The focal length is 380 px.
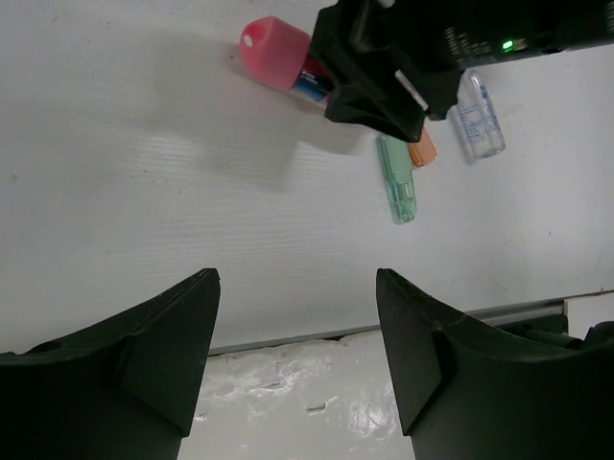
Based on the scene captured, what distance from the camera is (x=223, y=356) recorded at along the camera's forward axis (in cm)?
27.4

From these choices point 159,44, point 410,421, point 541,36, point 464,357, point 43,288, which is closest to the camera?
point 464,357

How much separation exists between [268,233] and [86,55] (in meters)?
0.166

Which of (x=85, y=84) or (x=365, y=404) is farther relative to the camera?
(x=365, y=404)

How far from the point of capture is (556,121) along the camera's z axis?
48.2 cm

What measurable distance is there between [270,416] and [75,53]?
0.285 metres

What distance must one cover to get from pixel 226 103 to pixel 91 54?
89 millimetres

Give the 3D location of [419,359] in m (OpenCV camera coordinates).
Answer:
(0.027, 0.030, 0.091)

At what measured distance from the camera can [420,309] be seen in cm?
9.7

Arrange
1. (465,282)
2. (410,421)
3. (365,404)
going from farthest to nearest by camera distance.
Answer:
(465,282)
(365,404)
(410,421)

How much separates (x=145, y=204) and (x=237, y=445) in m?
0.188

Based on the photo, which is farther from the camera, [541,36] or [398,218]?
[398,218]

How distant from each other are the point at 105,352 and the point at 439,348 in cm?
6.6

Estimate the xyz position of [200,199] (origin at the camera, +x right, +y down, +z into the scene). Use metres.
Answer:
(-0.078, -0.025, 0.266)

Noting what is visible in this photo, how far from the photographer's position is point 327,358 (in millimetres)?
315

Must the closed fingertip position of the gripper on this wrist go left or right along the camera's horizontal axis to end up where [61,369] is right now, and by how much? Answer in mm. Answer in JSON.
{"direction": "left", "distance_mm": 32}

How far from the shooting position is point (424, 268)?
370 millimetres

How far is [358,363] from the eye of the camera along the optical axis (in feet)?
1.082

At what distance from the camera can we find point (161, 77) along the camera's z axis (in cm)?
25.4

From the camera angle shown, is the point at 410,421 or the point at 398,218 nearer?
the point at 410,421

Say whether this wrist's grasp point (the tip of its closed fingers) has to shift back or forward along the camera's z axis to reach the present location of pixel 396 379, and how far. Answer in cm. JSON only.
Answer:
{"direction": "back", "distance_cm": 3.5}

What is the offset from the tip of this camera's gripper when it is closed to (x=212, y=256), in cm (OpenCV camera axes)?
(-6.4, -0.1, 12.1)

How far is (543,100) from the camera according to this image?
468 millimetres

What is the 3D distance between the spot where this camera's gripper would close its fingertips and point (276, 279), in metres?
0.148

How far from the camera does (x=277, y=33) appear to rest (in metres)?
0.245

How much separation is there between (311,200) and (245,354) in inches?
5.15

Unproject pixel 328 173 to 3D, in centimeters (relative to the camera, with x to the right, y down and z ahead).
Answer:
(1.6, -5.2, 31.7)
